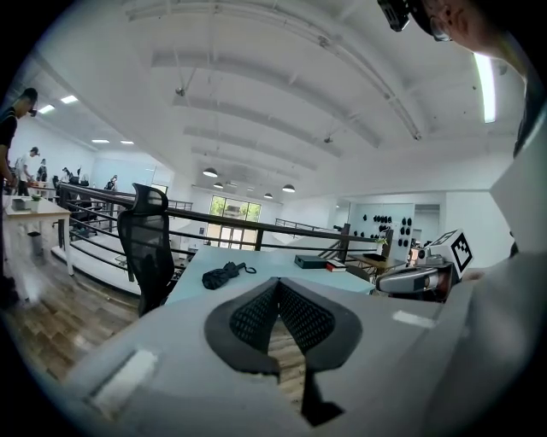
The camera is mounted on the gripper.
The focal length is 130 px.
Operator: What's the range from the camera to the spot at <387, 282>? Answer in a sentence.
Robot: Its depth is about 0.15m.
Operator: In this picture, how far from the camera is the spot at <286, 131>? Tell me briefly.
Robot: 3.45m from the camera.
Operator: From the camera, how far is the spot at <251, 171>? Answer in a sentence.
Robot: It's 6.62m away.
